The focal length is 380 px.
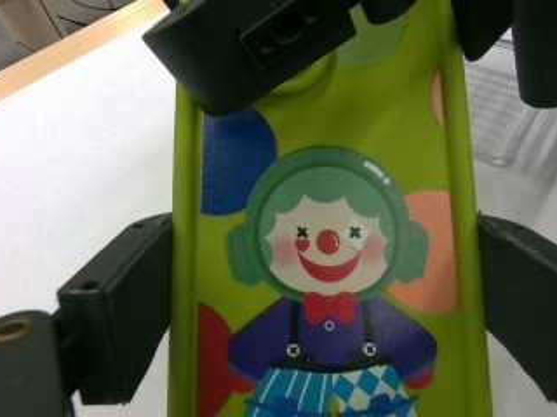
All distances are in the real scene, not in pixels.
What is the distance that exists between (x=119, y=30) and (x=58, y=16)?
1326 mm

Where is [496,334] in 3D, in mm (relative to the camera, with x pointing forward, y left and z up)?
(81, -48, -28)

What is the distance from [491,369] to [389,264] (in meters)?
0.117

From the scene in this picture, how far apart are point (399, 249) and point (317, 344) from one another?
0.092 feet

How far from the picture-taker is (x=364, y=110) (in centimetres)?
8.9

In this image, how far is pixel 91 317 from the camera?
6.2cm

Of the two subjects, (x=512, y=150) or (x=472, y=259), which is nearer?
(x=472, y=259)

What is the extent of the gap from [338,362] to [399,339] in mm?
14

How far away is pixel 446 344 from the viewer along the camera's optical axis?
8.3 cm

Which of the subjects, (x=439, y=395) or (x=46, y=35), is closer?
(x=439, y=395)

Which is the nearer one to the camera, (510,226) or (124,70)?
(510,226)

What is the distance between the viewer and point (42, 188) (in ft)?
0.844

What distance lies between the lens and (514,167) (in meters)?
0.227

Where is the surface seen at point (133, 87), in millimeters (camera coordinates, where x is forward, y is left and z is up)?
(323, 123, 102)

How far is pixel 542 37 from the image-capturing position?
12.5 centimetres

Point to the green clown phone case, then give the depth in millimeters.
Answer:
[331,252], 85 millimeters

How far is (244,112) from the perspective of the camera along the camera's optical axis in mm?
89

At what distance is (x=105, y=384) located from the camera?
2.55 inches
